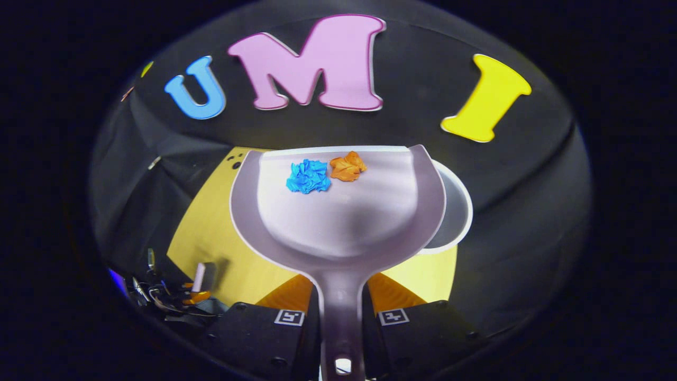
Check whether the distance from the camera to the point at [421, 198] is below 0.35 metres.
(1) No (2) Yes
2
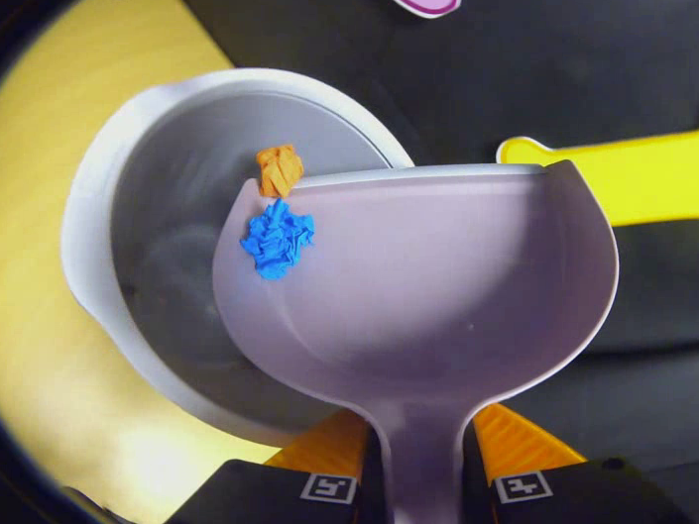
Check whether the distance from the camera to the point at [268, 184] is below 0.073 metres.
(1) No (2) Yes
1
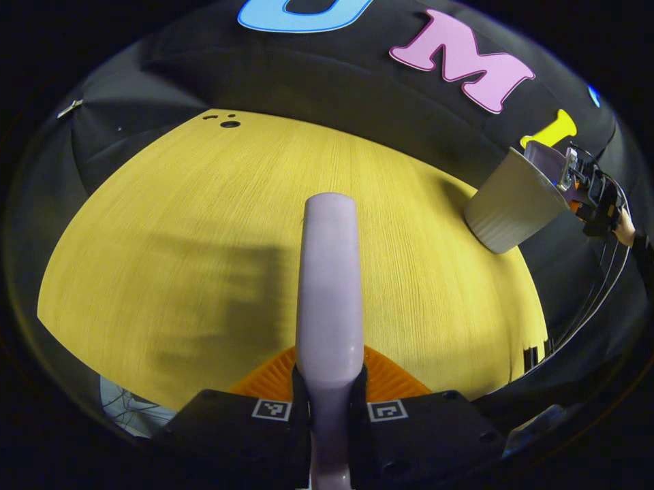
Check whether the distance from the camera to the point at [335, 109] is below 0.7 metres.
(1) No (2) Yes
2
